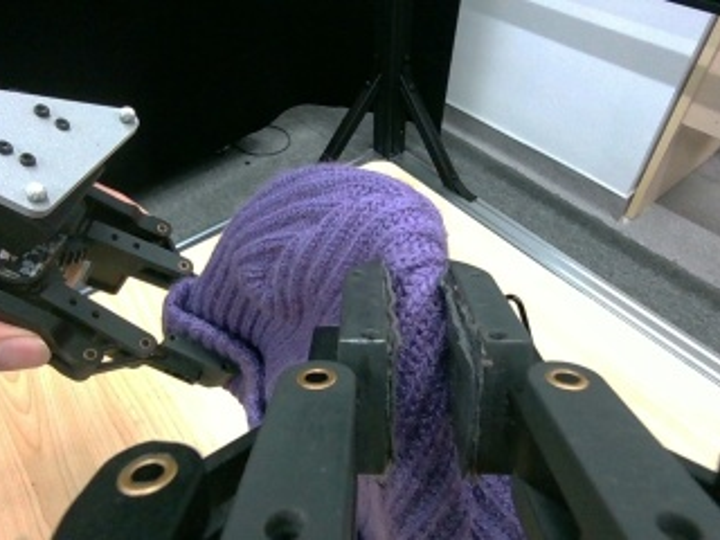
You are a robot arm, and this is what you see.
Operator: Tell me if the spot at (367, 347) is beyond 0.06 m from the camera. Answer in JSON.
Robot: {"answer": true}
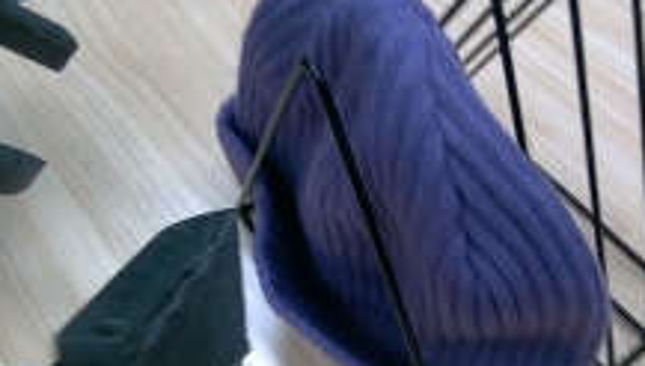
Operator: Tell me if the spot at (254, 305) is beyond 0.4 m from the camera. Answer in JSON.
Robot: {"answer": false}
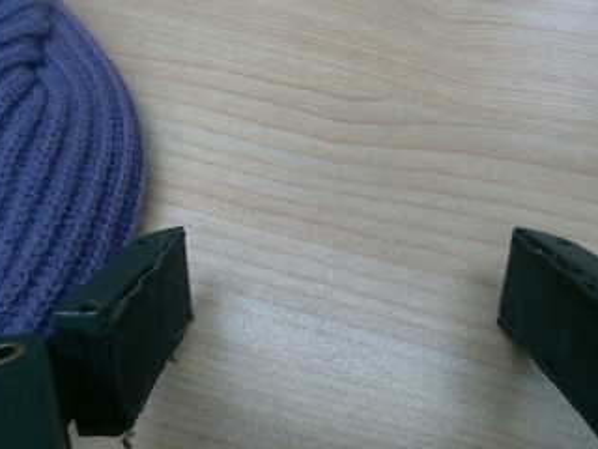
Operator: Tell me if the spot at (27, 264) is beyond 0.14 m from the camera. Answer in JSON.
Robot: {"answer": false}
